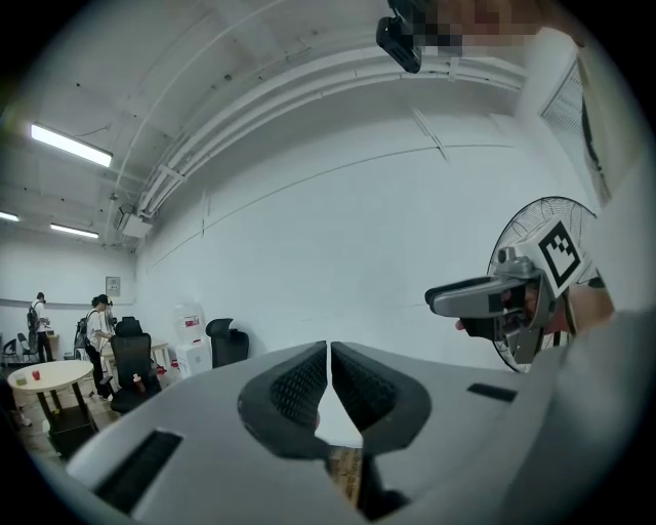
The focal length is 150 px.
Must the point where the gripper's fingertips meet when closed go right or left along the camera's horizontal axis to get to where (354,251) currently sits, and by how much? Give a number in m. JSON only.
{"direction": "right", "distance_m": 0.161}

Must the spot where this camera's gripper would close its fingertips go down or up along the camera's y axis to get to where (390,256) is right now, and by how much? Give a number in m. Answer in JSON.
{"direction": "up", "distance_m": 0.093}

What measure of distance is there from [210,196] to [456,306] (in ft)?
7.567

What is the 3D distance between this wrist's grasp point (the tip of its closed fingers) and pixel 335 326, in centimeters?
93.0

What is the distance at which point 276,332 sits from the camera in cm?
110.3

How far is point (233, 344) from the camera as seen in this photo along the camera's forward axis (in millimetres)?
1073

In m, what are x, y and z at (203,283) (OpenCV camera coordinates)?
(-1.396, 0.227, 1.463)

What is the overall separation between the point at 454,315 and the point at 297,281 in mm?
1009

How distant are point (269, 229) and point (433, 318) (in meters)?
1.324

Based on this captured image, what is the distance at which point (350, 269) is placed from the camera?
3.181 feet

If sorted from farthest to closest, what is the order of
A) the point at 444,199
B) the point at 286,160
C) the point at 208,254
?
the point at 208,254, the point at 286,160, the point at 444,199

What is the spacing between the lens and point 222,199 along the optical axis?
4.788ft

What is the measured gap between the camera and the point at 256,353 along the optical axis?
114.7 centimetres

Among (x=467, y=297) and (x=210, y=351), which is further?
(x=210, y=351)

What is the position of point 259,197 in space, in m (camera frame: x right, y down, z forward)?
(-0.608, -0.595, 1.265)

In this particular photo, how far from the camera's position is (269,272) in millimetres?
1167

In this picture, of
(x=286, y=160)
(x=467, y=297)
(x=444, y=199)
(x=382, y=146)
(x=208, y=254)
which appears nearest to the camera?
(x=467, y=297)

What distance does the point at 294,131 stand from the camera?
123.5cm

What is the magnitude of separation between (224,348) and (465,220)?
6.664 ft

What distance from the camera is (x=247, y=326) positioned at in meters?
1.198

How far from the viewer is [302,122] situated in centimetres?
121.9

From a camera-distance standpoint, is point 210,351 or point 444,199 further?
point 210,351

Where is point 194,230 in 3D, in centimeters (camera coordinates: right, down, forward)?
(-172.3, -43.0, 161.5)

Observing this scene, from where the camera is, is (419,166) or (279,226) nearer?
(419,166)

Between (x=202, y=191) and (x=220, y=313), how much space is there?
1.649 meters

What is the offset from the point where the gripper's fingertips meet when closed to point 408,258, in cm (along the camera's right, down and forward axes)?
(47.5, -8.0, 75.2)

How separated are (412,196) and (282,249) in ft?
3.222
